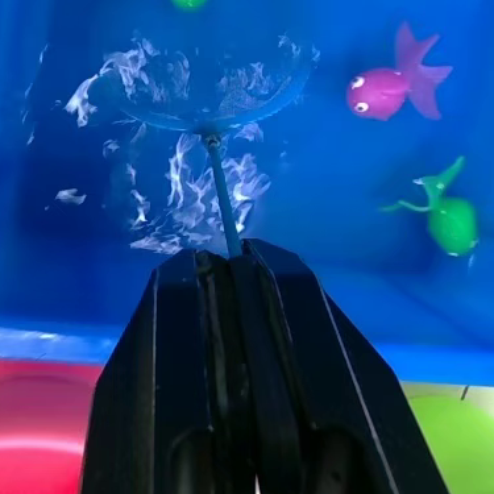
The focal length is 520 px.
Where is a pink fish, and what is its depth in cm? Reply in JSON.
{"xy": [376, 94], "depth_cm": 18.3}
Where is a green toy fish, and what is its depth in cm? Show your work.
Position in the image: (452, 221)
Edge pixels: (419, 179), (475, 245)
Span in the image = sqrt((475 - 419)**2 + (245 - 179)**2) = 87 px
Real span ~ 3.5 cm
Distance = focal length * real span / span in the image = 520 * 3.5 / 87 = 20.9 cm
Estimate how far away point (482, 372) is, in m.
0.169
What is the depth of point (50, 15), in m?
0.162
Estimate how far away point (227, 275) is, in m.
0.079
